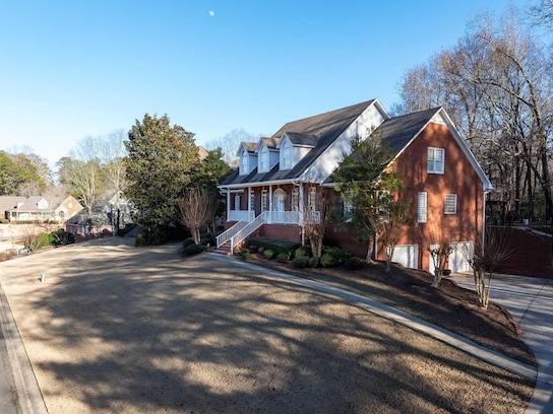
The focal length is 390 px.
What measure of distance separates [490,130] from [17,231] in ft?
222

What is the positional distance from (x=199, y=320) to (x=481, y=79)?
3125cm

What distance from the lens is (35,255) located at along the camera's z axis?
33794 millimetres

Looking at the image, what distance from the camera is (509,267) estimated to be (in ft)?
75.6

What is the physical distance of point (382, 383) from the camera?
8.23 m

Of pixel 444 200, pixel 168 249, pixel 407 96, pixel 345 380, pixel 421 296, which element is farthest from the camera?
pixel 407 96

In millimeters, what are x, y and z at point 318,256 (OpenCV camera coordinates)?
(2002, 2340, 18490)

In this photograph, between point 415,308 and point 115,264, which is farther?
point 115,264

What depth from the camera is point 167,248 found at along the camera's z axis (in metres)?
30.2

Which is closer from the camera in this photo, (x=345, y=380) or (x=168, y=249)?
(x=345, y=380)

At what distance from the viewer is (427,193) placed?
69.9 ft

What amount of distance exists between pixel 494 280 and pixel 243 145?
18.7m

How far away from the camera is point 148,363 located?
31.6 feet

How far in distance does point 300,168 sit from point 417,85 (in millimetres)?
25768

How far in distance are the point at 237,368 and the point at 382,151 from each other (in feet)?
39.5

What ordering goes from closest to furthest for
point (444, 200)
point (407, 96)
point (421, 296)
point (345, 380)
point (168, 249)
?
point (345, 380)
point (421, 296)
point (444, 200)
point (168, 249)
point (407, 96)

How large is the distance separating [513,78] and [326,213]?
26006mm

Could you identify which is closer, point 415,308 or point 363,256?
point 415,308

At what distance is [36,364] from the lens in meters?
10.2

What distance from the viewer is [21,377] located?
9472mm

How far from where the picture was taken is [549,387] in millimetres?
8357

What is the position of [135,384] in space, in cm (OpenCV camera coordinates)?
(-318, 400, 876)

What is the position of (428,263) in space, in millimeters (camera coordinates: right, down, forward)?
(8247, 3062, 21158)
